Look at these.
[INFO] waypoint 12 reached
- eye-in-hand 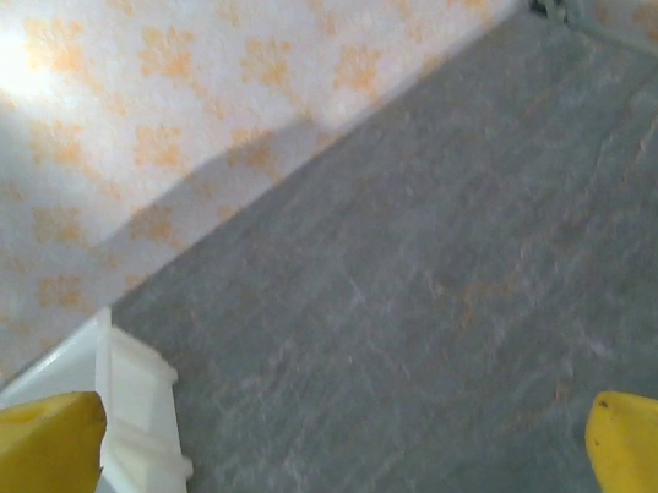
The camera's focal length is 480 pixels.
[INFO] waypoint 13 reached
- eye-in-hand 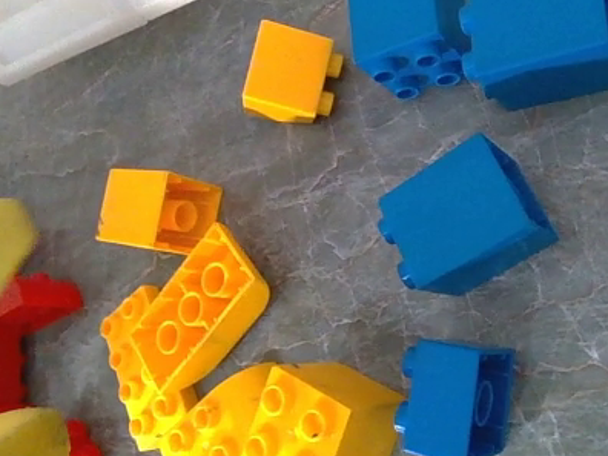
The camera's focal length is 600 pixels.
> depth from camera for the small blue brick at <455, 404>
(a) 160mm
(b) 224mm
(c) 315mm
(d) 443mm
a
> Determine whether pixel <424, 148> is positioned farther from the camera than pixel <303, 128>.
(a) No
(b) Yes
a
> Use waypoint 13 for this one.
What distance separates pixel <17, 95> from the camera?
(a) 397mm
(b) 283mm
a
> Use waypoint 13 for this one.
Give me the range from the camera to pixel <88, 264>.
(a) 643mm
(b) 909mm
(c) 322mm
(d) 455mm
c
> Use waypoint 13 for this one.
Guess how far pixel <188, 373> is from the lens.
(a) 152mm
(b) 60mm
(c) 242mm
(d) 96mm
c
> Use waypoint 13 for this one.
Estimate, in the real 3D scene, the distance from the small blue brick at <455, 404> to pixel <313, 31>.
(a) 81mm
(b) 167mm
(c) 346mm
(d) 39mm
b
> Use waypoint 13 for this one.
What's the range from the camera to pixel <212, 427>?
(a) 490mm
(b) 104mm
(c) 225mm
c
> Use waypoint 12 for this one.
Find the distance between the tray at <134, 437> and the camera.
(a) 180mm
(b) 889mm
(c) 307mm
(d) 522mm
c
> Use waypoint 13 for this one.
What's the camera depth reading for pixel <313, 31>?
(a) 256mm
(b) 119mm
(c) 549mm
a
